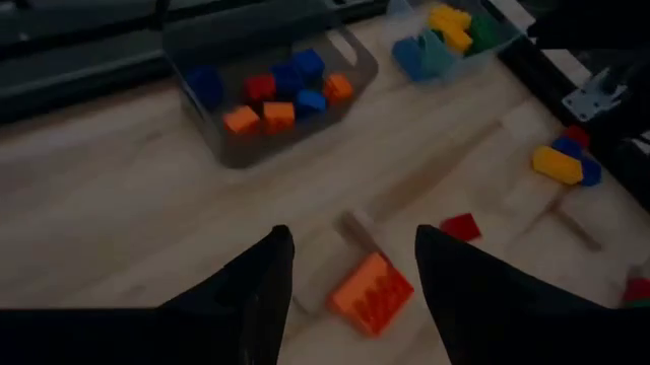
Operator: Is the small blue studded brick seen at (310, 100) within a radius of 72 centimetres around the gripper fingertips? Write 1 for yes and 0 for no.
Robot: 1
